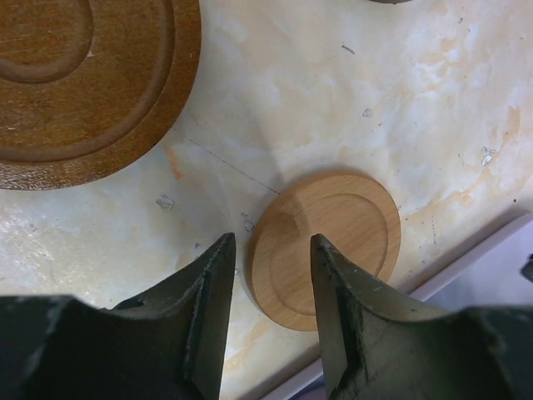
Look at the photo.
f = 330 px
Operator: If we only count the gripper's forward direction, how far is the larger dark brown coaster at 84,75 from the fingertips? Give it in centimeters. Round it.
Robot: approx. 2 cm
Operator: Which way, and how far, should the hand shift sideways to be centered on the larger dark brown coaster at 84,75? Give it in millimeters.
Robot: left: 63 mm
